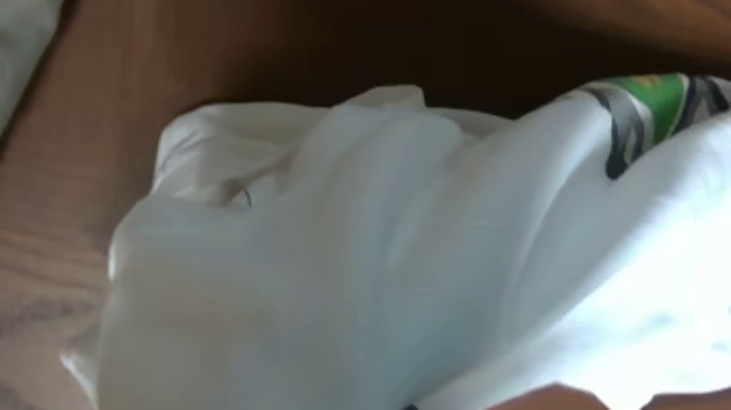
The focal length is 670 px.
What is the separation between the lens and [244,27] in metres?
0.295

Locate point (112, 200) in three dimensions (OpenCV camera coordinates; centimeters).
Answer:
(-10.9, -0.2, 28.9)

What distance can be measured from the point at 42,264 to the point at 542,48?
248mm

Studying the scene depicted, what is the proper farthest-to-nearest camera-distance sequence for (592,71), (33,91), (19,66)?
1. (592,71)
2. (33,91)
3. (19,66)

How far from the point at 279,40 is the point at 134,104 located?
2.70 inches

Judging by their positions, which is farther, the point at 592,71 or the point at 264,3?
the point at 592,71

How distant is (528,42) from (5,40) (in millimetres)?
225

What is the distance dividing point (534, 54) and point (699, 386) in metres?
0.186

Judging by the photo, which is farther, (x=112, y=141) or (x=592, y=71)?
(x=592, y=71)

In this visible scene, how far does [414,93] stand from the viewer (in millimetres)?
303

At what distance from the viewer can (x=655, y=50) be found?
0.333 meters

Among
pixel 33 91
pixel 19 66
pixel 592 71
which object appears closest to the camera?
pixel 19 66

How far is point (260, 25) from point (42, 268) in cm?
14.1

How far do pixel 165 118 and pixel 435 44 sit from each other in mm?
127

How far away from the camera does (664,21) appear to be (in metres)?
0.333

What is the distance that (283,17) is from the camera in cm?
29.8

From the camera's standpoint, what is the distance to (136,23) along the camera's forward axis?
28.7 cm

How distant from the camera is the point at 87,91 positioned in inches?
11.22

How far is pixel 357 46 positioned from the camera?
305 mm

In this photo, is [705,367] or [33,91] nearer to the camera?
[33,91]

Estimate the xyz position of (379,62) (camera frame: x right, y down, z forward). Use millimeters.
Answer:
(7, -65, 308)

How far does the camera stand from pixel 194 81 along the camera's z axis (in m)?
0.293

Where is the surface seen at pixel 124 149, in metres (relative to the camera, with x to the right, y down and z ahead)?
(-0.104, -0.024, 0.289)
